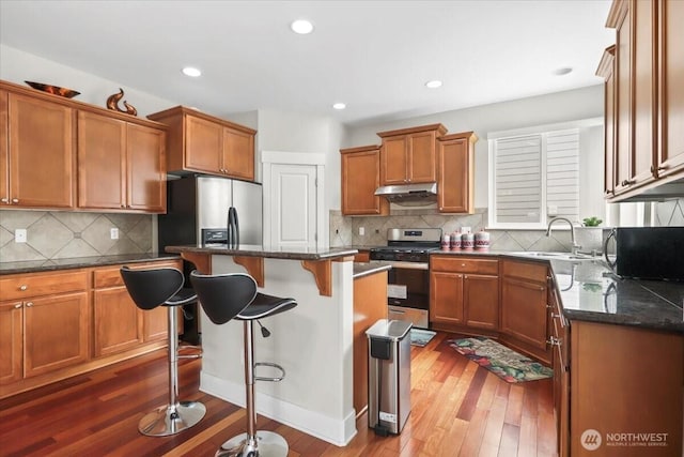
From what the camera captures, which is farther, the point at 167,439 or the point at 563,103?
the point at 563,103

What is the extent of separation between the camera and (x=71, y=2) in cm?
224

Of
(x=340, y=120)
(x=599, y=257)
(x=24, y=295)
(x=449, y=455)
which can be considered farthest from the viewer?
(x=340, y=120)

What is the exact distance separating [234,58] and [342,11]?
117 cm

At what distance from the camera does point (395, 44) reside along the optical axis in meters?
2.78

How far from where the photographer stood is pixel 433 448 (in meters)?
1.82

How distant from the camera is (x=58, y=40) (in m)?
2.68

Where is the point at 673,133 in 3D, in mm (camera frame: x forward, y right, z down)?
(1025, 1018, -292)

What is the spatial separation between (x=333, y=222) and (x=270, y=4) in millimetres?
2956

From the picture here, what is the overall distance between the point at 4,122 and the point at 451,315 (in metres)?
4.30

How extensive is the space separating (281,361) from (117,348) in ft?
5.99

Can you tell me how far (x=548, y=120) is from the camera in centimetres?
386

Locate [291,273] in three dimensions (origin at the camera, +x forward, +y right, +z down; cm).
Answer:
(205, -31, 28)

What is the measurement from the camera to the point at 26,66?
288 centimetres

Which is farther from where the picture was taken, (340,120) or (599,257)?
(340,120)

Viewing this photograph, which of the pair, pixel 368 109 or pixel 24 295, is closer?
pixel 24 295

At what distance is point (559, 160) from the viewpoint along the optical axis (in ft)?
12.6

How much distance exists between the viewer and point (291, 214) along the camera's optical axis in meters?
4.52

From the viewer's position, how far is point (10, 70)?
279 centimetres

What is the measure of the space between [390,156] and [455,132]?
2.99 feet

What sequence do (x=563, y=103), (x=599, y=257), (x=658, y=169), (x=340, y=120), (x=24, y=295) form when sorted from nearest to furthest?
1. (x=658, y=169)
2. (x=24, y=295)
3. (x=599, y=257)
4. (x=563, y=103)
5. (x=340, y=120)

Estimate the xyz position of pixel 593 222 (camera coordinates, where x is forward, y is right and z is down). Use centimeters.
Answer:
(339, 255, -7)

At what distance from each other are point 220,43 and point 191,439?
9.39 feet
